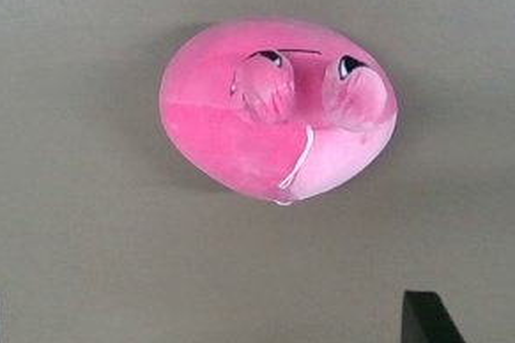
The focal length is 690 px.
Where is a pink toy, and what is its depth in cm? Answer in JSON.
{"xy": [275, 105], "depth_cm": 45.9}
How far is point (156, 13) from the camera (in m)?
0.622
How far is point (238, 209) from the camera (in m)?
0.642
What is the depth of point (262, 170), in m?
0.507
